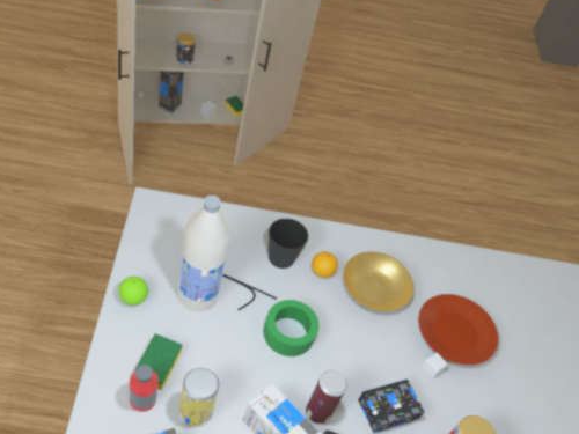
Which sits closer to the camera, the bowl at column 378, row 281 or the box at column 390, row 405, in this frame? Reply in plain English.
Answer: Checking the bowl at column 378, row 281 against the box at column 390, row 405, the one with less depth is the box.
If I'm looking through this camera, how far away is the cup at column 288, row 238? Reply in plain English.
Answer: The scene depth at the cup at column 288, row 238 is 5.3 feet.
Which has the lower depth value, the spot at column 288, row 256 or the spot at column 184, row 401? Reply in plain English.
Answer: From the camera's viewpoint, the closer of the spot at column 288, row 256 and the spot at column 184, row 401 is the spot at column 184, row 401.
